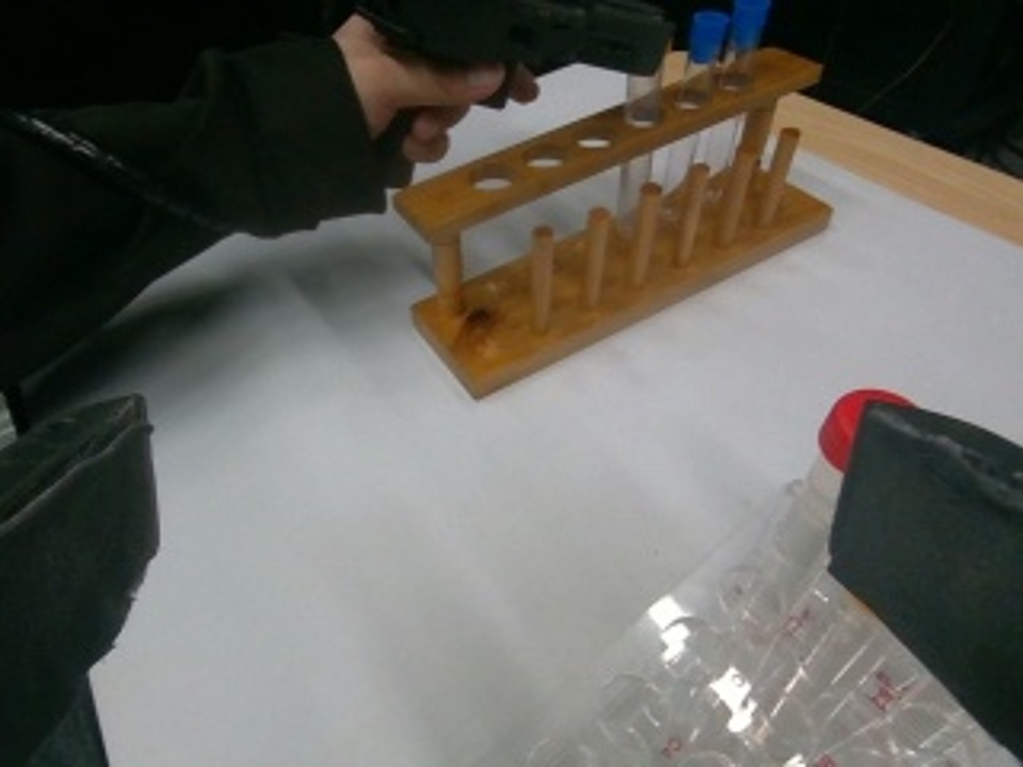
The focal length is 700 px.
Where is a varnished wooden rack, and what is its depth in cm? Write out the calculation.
Location: (503, 321)
Endpoints: (414, 304), (794, 152)
Span in the image = sqrt((794 - 414)^2 + (304 - 152)^2) = 409 px
Real span: about 20.8 cm
Distance = focal length * real span / span in the image = 700 * 20.8 / 409 = 35.6 cm
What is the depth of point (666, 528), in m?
0.283
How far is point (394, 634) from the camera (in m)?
0.265
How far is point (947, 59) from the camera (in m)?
1.289
